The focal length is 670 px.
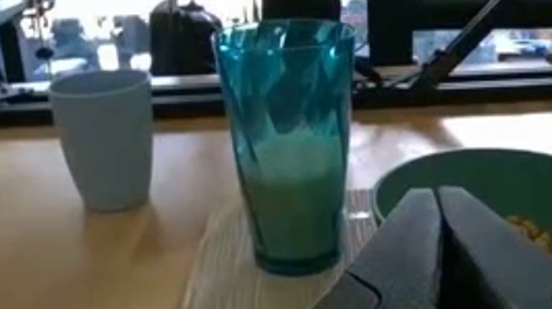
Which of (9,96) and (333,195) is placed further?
(9,96)

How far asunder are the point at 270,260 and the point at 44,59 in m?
2.17

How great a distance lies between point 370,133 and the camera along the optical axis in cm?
69.0

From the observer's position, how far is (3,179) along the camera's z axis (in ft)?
2.13

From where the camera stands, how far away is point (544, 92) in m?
0.75

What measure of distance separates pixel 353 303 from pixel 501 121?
67.0cm

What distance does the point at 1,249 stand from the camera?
52.7 cm

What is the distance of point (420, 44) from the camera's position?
1.12 m

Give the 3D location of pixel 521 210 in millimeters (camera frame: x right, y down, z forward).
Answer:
(163, 37, 431)

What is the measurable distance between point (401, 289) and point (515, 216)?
39.0 cm

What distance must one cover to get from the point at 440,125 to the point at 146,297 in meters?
0.38

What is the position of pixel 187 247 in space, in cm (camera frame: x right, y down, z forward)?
(-6.1, 6.7, 50.8)

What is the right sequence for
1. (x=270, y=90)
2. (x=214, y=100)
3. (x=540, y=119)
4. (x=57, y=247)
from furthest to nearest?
1. (x=214, y=100)
2. (x=540, y=119)
3. (x=57, y=247)
4. (x=270, y=90)

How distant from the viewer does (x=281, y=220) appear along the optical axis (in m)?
0.44

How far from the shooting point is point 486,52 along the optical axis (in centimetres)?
88.5

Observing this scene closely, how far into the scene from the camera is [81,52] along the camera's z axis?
343.6 centimetres

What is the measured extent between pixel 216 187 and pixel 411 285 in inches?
20.93

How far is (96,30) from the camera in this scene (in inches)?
133.65

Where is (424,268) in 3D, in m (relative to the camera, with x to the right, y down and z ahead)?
(0.017, 0.013, 0.075)

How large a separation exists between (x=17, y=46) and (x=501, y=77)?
1.90 m

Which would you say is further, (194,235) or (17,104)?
(17,104)

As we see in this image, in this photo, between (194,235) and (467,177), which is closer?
(467,177)

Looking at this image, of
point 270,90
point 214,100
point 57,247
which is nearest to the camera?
point 270,90
